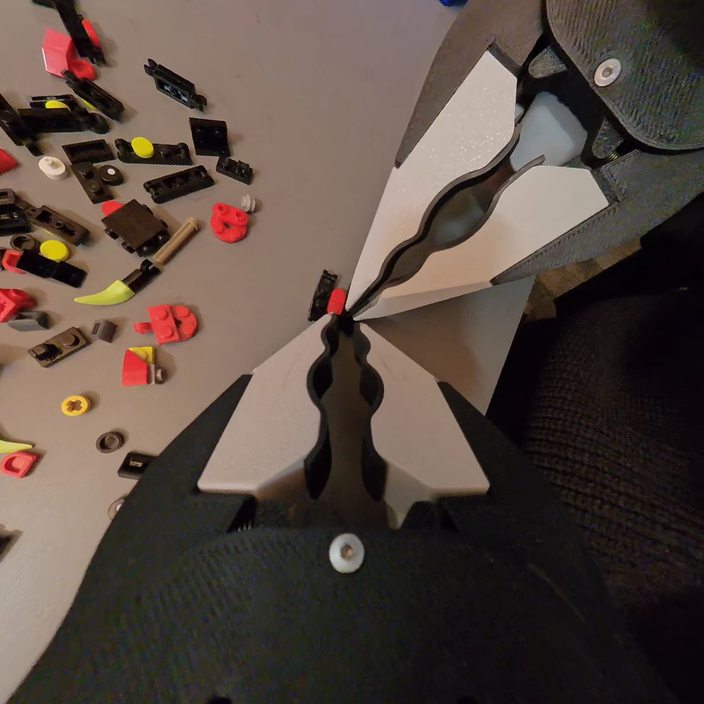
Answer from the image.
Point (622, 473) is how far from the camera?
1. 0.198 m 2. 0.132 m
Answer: 2. 0.132 m
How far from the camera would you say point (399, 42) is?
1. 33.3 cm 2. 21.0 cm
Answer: 2. 21.0 cm
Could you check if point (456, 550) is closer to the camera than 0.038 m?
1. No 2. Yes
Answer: 1. No
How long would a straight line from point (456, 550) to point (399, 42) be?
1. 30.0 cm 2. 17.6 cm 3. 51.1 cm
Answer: 1. 30.0 cm
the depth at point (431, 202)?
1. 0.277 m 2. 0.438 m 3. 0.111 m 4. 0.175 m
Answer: 3. 0.111 m
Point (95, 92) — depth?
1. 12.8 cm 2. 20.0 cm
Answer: 1. 12.8 cm
